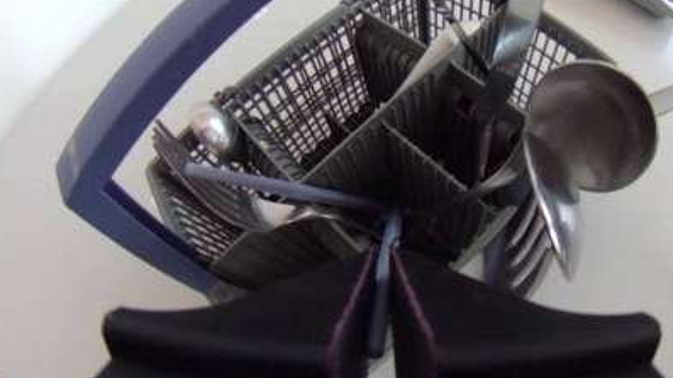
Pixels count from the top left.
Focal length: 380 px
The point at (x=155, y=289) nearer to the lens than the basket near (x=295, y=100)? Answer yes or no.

No

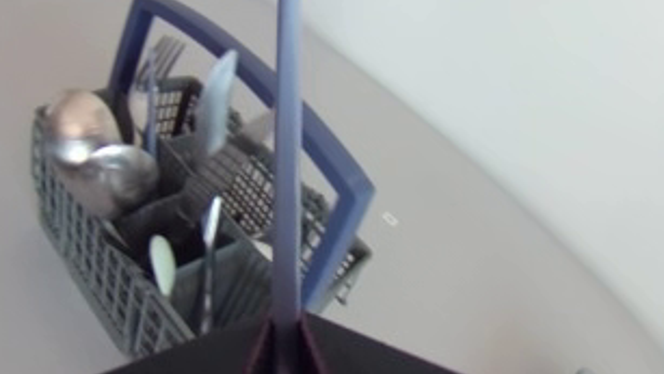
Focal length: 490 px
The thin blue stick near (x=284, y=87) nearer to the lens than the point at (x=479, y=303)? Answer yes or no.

Yes

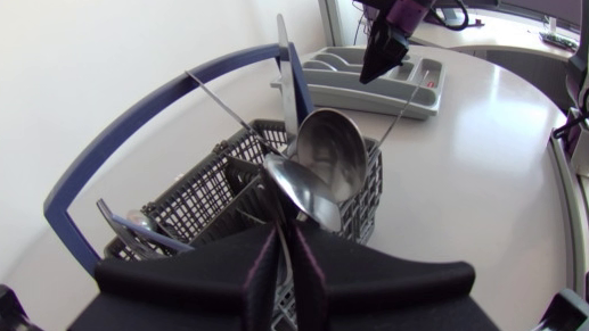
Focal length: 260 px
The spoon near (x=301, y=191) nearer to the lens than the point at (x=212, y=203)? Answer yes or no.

Yes

